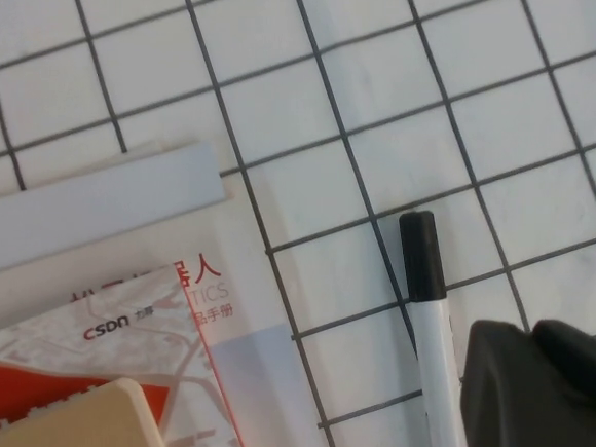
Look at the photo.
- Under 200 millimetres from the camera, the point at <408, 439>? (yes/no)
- No
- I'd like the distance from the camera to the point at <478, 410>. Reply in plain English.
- Looks like 106 millimetres.
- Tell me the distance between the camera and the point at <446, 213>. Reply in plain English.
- 275 millimetres or so.
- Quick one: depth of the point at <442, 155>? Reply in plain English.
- 278 millimetres from the camera.
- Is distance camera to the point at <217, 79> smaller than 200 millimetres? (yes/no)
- No
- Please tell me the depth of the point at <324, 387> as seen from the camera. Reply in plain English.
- 268 millimetres or so.
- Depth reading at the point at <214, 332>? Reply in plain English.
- It's roughly 260 millimetres from the lens.
